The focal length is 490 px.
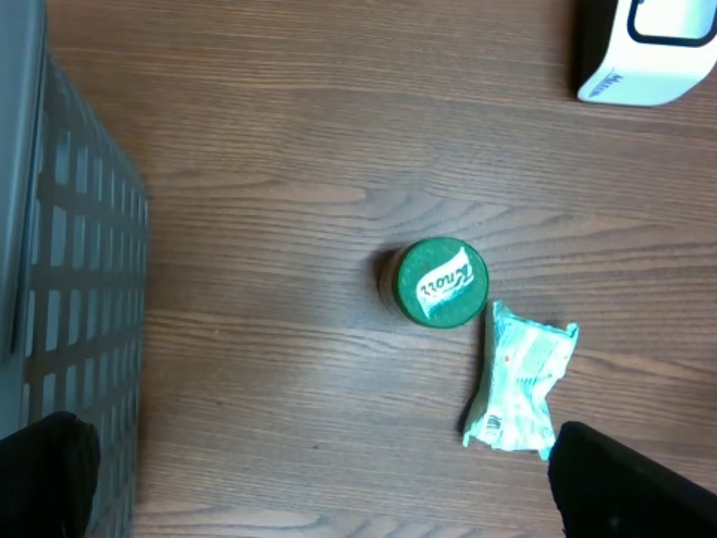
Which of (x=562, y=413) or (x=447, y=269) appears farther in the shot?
(x=562, y=413)

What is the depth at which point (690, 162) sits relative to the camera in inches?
18.29

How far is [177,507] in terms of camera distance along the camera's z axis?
1.313 ft

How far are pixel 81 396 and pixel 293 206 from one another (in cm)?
24.0

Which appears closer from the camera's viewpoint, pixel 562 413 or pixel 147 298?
pixel 147 298

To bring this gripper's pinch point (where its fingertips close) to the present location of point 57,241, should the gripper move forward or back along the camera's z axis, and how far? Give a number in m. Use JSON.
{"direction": "forward", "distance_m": 0.098}

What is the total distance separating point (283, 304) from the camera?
41.7 centimetres

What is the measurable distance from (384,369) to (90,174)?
283 mm

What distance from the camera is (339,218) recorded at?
42.6 cm

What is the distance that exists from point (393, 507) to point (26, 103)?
403 millimetres

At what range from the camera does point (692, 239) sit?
46.1 centimetres

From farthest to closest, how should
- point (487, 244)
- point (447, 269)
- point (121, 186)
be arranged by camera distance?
point (487, 244)
point (447, 269)
point (121, 186)

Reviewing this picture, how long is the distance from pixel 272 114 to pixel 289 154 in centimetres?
3.9

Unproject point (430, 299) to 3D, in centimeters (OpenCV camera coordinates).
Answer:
(4.9, 2.1, 34.0)

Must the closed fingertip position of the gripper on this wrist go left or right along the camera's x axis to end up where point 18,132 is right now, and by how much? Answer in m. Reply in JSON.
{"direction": "left", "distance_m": 0.096}

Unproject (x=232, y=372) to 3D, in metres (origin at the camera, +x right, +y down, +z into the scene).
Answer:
(-0.109, 0.089, 0.410)

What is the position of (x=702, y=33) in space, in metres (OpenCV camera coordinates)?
(0.264, -0.182, 0.395)

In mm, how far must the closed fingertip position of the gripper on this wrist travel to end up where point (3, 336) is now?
113

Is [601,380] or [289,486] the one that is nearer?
[289,486]

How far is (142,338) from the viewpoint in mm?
391

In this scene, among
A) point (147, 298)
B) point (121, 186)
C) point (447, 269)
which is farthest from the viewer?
point (147, 298)

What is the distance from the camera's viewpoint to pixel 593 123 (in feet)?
1.495

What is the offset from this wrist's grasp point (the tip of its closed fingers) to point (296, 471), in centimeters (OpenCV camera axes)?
(-4.5, 14.0, 31.8)

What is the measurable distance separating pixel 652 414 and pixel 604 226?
0.566 feet

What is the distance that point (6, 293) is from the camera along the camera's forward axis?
0.142m

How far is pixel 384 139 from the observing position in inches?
17.06

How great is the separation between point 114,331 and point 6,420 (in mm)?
142
